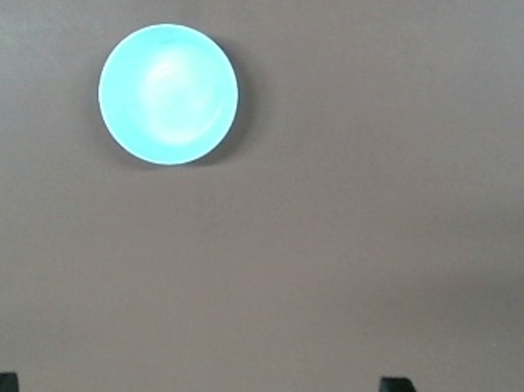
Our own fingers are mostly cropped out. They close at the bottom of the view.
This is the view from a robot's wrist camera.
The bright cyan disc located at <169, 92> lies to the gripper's left.
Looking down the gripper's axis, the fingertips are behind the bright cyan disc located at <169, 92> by 0.415 meters.
